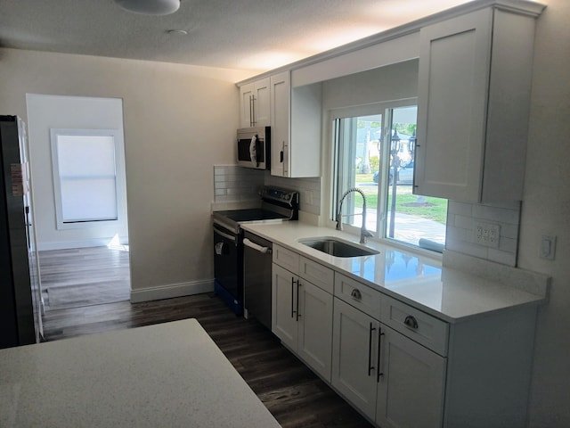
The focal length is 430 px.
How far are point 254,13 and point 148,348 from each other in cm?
206

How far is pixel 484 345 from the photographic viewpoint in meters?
1.91

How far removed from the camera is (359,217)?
359 centimetres

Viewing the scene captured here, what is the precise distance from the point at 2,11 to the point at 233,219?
90.9 inches

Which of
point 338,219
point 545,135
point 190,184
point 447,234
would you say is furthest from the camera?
point 190,184

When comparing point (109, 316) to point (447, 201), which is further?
point (109, 316)

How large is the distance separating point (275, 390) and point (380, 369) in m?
0.89

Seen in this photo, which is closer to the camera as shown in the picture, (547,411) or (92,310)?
(547,411)

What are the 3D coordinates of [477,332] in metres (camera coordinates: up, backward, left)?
(-0.51, -1.88, -0.84)

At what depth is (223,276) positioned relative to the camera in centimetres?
435

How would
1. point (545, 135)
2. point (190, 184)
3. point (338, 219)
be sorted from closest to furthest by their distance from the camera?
point (545, 135) < point (338, 219) < point (190, 184)

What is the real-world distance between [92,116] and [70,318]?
13.3 ft

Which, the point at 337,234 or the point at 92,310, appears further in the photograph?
the point at 92,310

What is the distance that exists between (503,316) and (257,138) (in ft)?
9.23

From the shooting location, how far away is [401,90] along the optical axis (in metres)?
2.93

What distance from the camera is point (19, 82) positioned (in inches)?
147

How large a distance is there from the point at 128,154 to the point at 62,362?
10.3 feet

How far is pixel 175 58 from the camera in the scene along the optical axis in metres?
4.07

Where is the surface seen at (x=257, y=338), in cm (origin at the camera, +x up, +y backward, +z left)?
(-104, -360, 23)

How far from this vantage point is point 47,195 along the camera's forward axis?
6.76m

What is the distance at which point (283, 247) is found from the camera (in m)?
3.23

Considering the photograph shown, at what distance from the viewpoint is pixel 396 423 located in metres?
2.14

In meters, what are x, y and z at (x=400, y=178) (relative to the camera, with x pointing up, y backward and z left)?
(0.26, -3.13, -0.84)
